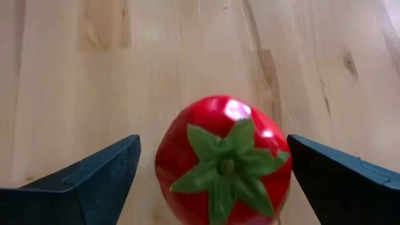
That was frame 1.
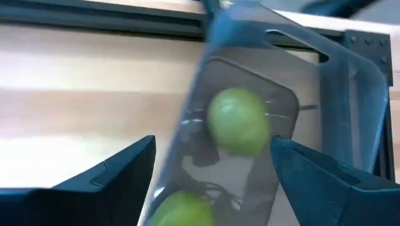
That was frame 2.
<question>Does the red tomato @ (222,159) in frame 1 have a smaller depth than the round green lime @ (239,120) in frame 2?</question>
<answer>yes</answer>
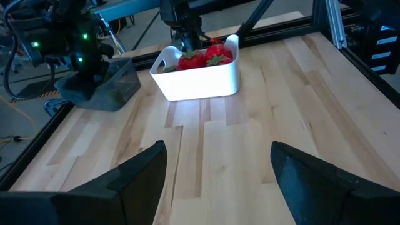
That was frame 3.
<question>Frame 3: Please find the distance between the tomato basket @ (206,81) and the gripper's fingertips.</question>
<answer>roughly 32.9 cm</answer>
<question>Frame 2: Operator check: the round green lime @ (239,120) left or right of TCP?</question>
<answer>right</answer>
